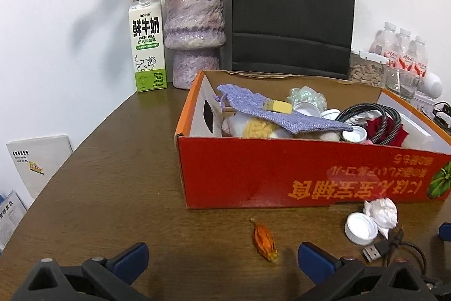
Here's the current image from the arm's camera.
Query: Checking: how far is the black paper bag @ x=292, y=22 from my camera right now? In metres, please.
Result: 0.382 metres
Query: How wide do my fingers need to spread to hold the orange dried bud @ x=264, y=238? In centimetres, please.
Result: 1.4 centimetres
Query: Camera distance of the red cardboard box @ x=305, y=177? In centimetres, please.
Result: 18.1 centimetres
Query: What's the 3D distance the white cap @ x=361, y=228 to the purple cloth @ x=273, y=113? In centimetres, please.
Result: 12.9 centimetres
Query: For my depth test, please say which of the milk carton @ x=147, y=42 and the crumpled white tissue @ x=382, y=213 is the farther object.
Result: The milk carton
